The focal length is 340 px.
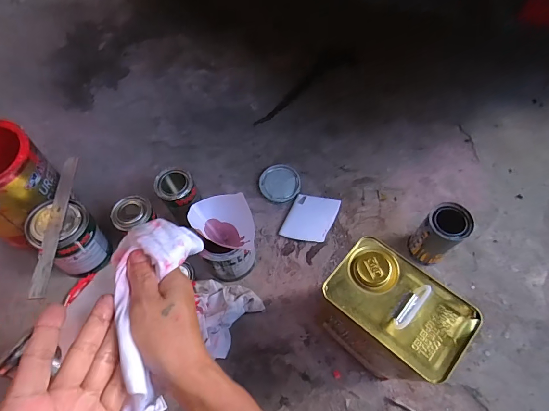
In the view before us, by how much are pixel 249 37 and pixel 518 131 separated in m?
0.72

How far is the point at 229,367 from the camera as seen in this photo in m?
0.59

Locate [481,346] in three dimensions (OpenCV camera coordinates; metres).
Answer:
(0.367, 0.251, 0.591)

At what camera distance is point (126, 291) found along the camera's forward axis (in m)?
0.30

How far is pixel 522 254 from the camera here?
66.9 cm

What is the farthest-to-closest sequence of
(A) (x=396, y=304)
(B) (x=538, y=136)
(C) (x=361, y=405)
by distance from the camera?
(B) (x=538, y=136) > (C) (x=361, y=405) > (A) (x=396, y=304)

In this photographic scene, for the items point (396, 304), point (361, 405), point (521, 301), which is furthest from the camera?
point (521, 301)

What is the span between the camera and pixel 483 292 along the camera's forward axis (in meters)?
0.63

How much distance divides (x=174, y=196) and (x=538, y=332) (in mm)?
706

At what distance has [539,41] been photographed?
2.249 feet

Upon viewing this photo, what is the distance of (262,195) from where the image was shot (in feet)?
2.47

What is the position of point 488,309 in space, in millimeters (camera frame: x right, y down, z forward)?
(396, 193, 621)

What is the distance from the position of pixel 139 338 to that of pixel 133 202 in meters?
0.38

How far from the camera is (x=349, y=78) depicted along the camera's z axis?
859 millimetres

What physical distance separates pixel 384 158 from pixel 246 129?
33.4cm

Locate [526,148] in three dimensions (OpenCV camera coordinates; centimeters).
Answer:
(55.1, -12.4, 74.5)

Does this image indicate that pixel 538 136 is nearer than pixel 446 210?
No

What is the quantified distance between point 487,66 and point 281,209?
1.849 ft

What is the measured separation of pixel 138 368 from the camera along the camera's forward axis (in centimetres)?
26.7

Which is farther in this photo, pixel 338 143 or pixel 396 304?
pixel 338 143

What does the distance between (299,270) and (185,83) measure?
577mm

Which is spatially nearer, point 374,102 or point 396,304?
point 396,304

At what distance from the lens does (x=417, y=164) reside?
0.78 m
